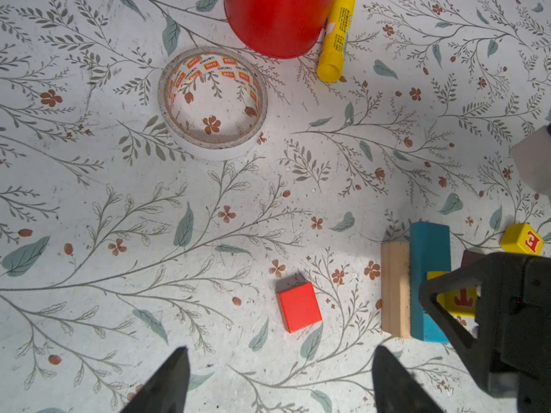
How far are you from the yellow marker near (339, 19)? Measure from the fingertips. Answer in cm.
The gap is 30 cm.

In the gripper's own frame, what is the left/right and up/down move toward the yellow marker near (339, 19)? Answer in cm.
To line the gripper up with the yellow marker near (339, 19) in its own frame, it should move 7 cm to the right and 13 cm up.

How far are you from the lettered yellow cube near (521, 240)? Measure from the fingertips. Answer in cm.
The gap is 32 cm.

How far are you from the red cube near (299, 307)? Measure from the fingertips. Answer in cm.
The gap is 13 cm.

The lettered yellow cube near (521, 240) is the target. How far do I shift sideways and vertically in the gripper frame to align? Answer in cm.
You'd move 26 cm to the right and 6 cm down.

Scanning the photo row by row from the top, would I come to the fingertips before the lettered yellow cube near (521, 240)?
No.

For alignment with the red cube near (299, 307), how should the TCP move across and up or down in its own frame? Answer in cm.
The sideways and vertical offset from the gripper's axis to the red cube near (299, 307) is 2 cm to the right and 8 cm down.

